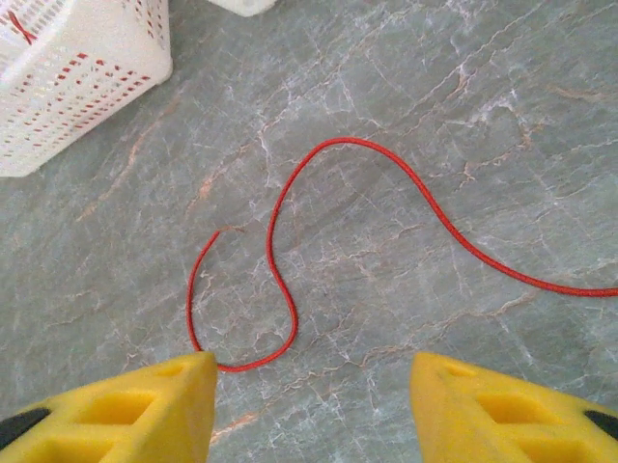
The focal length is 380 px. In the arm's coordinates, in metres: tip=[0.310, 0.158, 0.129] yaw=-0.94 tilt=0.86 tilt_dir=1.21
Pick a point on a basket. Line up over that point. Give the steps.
Basket: pixel (99, 52)
Spot straight below the gripper: (438, 344)
Offset right in the image ~ -0.213 m
Offset up in the image ~ 0.208 m
Image right, in the arm's axes = (cos(yaw), sin(yaw)) = (cos(-0.94), sin(-0.94)) = (0.590, -0.808)
Image up, in the arm's axes = (-sin(yaw), cos(yaw)) = (0.808, 0.590)
Move = offset right * image right + offset up * image up = -0.213 * (0.590, -0.808) + 0.208 * (0.808, 0.590) = (0.042, 0.295) m
Target = tip + move = (0.310, 0.158) + (0.042, 0.295) = (0.352, 0.453) m
Length of the move = sqrt(0.042**2 + 0.295**2) = 0.298 m
Lined up already (within 0.02 m)? 0.298 >= 0.02, so no
